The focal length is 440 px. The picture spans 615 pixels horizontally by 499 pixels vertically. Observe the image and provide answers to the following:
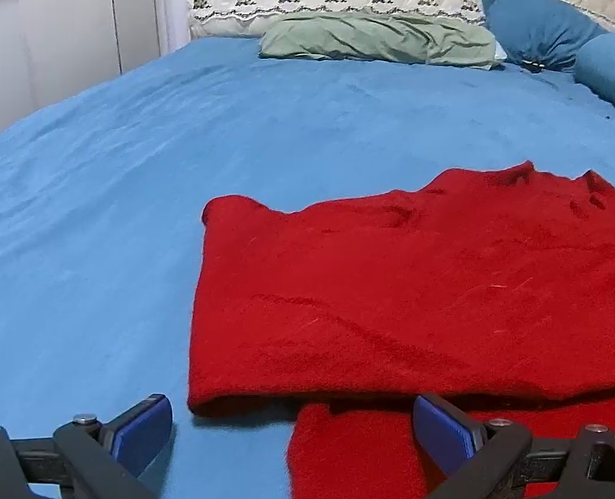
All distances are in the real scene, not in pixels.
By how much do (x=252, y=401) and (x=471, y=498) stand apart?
103 millimetres

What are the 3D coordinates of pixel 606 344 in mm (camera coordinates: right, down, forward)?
(138, 39, 162)

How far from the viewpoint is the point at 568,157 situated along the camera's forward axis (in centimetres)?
42.4

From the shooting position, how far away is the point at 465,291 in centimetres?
19.4

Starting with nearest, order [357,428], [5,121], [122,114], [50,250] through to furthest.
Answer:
[357,428] → [50,250] → [122,114] → [5,121]

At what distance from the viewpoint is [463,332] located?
0.169m

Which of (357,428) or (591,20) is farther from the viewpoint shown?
(591,20)

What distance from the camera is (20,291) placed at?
209 mm

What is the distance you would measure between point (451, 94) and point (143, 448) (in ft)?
2.270

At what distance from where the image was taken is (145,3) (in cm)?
123.8

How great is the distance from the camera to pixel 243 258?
0.215 metres

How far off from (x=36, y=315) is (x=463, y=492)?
0.689ft

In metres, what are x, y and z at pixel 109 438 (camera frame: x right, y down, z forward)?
(-0.050, 0.046, 0.093)

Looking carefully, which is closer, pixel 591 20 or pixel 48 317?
pixel 48 317

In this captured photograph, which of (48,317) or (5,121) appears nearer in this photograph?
(48,317)

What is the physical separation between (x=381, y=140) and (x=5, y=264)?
347 mm

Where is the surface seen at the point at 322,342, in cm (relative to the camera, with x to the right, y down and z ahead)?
(0.6, 3.4, 15.8)

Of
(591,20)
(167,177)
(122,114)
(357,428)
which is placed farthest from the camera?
(591,20)

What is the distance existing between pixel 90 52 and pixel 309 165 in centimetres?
93.5

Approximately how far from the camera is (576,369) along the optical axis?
0.489ft

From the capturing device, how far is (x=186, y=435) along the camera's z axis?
13.9 cm

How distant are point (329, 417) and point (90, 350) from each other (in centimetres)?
11.0

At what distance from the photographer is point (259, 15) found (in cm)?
129.8
